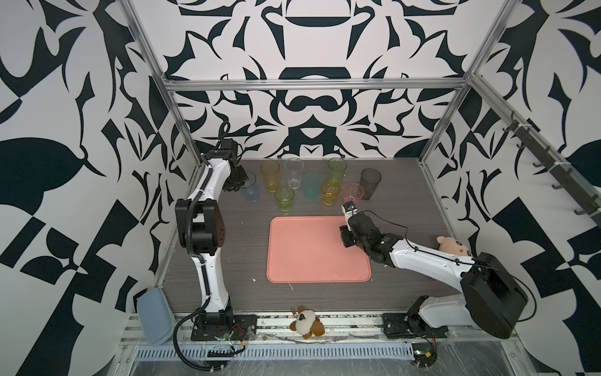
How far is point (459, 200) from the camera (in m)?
1.023
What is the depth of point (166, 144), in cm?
100.6
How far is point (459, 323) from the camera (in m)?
0.539
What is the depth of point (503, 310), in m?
0.432
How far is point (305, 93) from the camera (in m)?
1.012
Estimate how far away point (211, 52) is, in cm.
87.0
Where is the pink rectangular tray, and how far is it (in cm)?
(313, 252), 91.3 cm
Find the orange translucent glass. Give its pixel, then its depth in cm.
(270, 168), 101.6 cm
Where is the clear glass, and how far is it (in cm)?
(294, 166), 103.8 cm
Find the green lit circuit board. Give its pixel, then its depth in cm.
(423, 353), 71.9 cm
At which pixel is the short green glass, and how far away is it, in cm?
(284, 196), 106.7 cm
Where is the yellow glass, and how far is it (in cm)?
(331, 190), 107.8 cm
